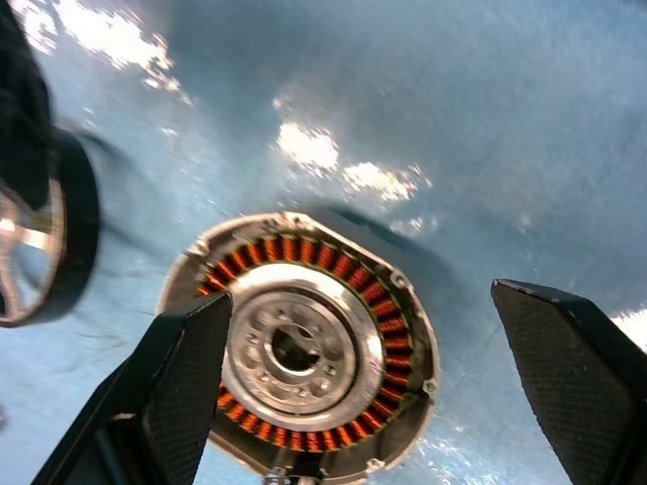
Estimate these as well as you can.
- depth to point (334,459): 5.1 inches
- point (321,100) camera distance: 5.7 inches
- point (182,172) or point (322,271) in front: point (322,271)
- camera-to-point (532,159) distance: 5.0 inches
- Euclidean distance point (322,271) to point (182,172): 3.1 inches
- dist point (321,100) to point (469,429): 5.3 inches
